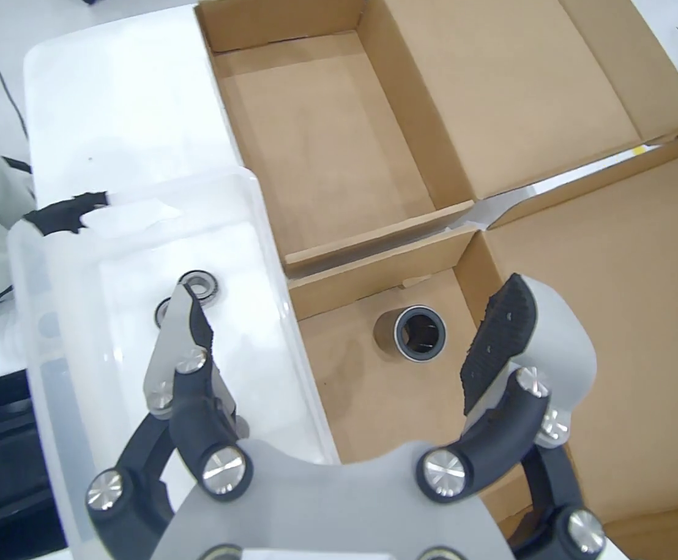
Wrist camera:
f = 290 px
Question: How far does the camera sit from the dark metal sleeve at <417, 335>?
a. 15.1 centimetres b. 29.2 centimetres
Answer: b

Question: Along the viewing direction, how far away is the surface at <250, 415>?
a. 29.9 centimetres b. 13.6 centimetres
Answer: a

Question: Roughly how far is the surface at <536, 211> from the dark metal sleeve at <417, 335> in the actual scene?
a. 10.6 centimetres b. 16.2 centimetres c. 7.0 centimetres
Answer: b

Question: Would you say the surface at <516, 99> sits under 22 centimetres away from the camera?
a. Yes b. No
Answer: b

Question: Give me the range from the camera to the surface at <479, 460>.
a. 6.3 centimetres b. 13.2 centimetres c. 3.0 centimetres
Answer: a

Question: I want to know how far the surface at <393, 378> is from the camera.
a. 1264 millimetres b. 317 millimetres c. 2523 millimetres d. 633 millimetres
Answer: b

